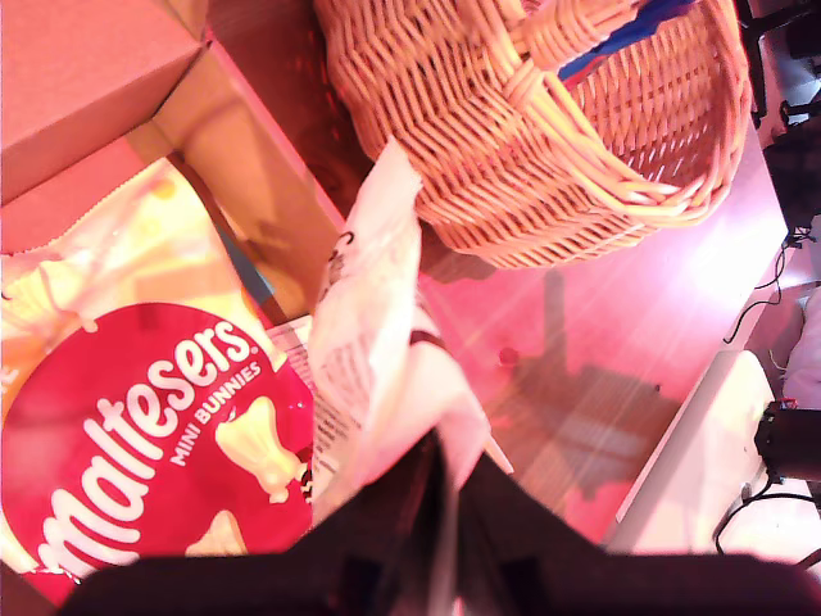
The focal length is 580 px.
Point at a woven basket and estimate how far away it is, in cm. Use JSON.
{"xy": [545, 173], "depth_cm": 21.9}
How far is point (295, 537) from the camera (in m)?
0.230
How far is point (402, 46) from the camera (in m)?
0.212
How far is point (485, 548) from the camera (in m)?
0.083
